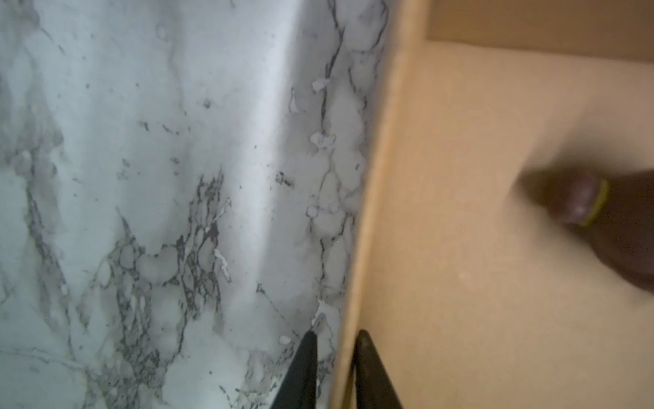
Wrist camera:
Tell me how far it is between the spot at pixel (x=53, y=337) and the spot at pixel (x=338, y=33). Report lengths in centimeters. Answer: Approximately 21 centimeters.
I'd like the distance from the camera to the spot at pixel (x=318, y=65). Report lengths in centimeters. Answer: Close to 9 centimeters.
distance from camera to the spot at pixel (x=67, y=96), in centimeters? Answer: Around 12 centimeters.
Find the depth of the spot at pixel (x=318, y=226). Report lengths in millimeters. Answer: The camera is 104 millimeters from the spot at pixel (x=318, y=226).
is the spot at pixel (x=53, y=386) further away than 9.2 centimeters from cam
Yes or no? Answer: yes
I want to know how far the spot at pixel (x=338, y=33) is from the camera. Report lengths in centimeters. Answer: 9 centimeters, roughly.
